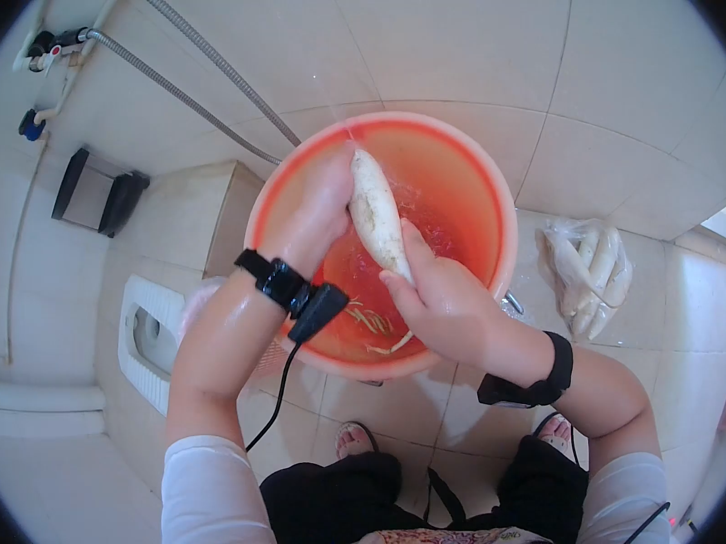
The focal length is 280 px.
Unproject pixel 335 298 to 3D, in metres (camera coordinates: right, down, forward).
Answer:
(-0.027, 0.026, 0.271)

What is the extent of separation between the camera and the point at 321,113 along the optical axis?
377 mm

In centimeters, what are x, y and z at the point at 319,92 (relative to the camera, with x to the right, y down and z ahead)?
(-6.6, -27.6, 35.9)

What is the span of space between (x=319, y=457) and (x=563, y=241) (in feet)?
2.610

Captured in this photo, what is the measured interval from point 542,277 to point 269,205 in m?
0.596

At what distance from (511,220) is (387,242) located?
0.460 ft

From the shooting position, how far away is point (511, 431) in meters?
0.489

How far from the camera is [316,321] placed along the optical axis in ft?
0.892

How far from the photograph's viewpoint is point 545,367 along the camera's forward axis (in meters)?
0.182

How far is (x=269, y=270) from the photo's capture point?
248mm

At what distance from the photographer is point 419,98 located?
0.339 meters

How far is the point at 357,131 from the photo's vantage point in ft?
1.197

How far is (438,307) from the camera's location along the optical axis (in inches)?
8.14

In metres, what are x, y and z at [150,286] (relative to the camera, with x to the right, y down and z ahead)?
(-0.652, 0.045, 0.670)

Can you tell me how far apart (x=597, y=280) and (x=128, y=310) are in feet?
4.487

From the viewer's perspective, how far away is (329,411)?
636mm

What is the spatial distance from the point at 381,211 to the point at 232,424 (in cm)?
25.7
